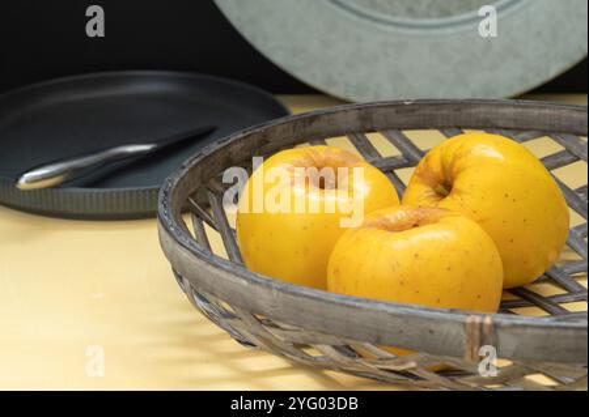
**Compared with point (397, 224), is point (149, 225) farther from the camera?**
yep

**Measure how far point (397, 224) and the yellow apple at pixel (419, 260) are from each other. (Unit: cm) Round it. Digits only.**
4

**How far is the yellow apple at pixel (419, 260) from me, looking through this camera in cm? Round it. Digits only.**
81

